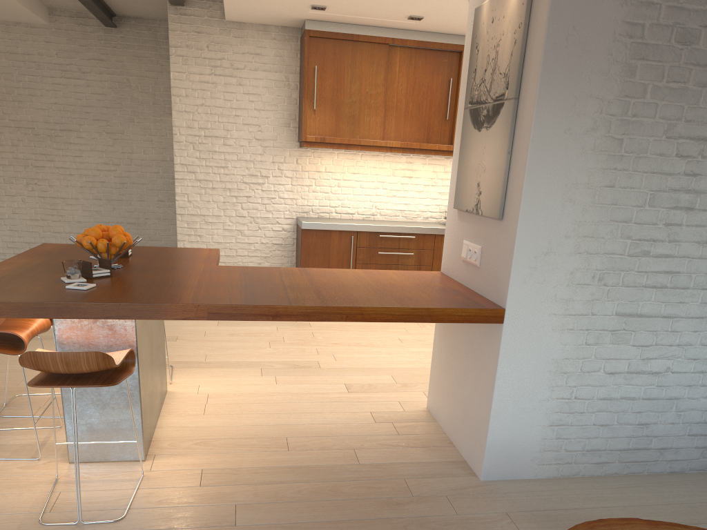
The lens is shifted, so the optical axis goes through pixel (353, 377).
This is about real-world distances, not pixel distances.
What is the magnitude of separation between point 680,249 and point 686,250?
4cm

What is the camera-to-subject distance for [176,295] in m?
2.72

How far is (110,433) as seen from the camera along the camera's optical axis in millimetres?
3054

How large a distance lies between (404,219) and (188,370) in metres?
3.67

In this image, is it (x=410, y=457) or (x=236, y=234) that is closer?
(x=410, y=457)

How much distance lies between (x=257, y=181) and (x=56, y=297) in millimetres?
4499

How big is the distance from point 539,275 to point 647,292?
58 cm

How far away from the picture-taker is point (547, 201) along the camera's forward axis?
8.84ft

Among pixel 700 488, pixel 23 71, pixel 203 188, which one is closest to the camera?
pixel 700 488

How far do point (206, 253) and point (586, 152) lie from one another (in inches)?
92.7

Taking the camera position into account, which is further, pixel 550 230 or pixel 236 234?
pixel 236 234

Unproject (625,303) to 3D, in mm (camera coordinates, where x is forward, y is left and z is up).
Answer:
(2937, -1329, 361)

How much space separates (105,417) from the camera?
9.91 ft

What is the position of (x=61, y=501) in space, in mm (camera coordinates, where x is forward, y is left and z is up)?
(2740, 1331, -566)

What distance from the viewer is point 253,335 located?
5459mm

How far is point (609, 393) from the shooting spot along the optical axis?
3098mm

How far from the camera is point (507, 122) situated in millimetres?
2750

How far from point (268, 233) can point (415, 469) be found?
4.43 metres

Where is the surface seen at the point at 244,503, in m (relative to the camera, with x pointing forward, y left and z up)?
(2.81, 0.51, -0.59)

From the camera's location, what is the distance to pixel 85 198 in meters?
7.83

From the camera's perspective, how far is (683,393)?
318 cm

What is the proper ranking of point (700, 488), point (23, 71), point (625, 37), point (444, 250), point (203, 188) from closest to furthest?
1. point (625, 37)
2. point (700, 488)
3. point (444, 250)
4. point (203, 188)
5. point (23, 71)

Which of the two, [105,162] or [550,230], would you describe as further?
[105,162]
